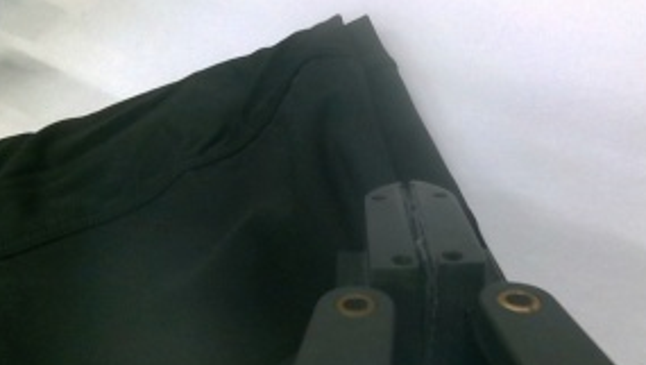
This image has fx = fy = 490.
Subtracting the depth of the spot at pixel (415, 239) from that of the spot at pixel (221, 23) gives 17.5 centimetres.
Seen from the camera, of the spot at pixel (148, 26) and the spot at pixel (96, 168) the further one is the spot at pixel (148, 26).
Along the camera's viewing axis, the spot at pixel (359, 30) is 21.8 centimetres out.
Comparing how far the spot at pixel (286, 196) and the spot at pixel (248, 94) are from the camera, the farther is the spot at pixel (248, 94).
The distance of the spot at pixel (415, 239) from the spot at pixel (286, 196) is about 9.4 centimetres.
